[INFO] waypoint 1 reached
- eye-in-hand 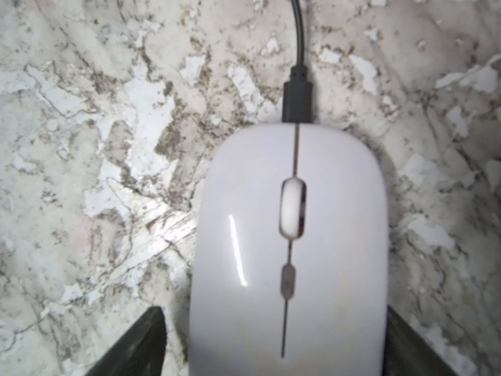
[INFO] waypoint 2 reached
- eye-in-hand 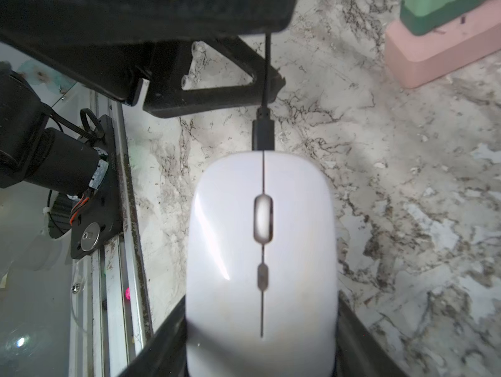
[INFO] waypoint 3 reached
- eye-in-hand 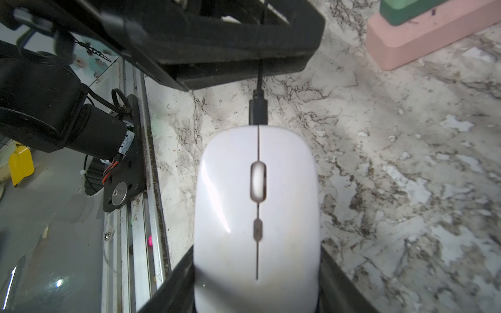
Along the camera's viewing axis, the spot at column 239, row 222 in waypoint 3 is 2.8 inches out.
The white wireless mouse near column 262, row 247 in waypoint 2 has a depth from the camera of 2.8 inches.
